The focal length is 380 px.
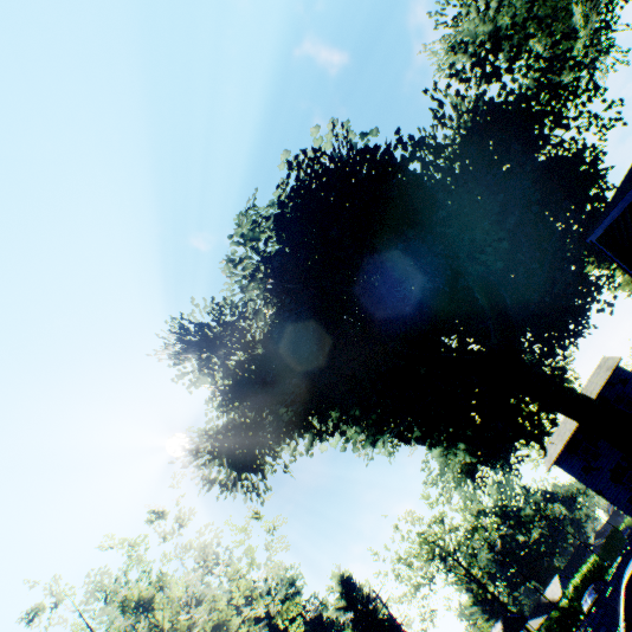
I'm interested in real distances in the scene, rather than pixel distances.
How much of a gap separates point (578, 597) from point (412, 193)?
205 feet

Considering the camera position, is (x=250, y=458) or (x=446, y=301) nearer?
(x=250, y=458)

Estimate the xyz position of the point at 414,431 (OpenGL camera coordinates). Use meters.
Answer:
(6.98, -8.08, -26.06)

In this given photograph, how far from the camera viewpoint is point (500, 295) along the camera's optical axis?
18558mm

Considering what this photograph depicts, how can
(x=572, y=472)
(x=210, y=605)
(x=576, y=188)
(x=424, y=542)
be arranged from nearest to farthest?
(x=576, y=188) → (x=210, y=605) → (x=572, y=472) → (x=424, y=542)

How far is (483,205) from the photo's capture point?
14.3m

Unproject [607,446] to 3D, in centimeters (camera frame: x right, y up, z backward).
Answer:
(2415, -1080, -2964)

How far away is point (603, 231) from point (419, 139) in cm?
1172

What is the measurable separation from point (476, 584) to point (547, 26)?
77855mm

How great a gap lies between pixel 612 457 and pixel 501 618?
33.1 meters

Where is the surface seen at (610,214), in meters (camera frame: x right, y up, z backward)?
(7.62, 2.62, -9.32)

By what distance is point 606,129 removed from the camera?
1634cm

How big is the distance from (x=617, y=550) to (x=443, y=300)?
81.9 meters

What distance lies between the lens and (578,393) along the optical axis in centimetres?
1856

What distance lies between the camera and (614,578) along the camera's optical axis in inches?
786

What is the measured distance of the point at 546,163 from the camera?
18.7m

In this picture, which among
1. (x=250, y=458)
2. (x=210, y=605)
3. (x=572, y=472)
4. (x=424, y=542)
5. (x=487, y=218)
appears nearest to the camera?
(x=487, y=218)

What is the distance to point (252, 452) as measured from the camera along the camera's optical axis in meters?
17.4

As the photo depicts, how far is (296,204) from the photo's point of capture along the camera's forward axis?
18.3 m

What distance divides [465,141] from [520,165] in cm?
394

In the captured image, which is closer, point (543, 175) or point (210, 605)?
point (543, 175)

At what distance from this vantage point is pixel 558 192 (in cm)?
1913

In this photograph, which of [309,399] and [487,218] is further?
[309,399]
